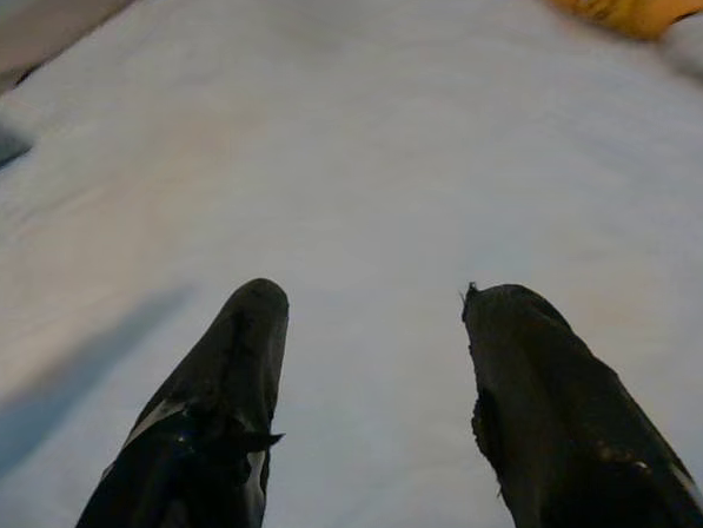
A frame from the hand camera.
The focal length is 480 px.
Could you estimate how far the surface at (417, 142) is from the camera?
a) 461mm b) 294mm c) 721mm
a
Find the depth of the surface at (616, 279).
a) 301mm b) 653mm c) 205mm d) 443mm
a
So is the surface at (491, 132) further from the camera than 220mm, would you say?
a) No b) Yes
b
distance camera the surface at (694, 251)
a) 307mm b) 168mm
a
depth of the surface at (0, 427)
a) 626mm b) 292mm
b
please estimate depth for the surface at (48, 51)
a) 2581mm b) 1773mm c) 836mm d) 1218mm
c
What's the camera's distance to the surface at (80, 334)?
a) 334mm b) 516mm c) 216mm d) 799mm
a
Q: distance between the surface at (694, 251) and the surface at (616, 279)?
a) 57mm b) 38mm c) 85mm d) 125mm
a
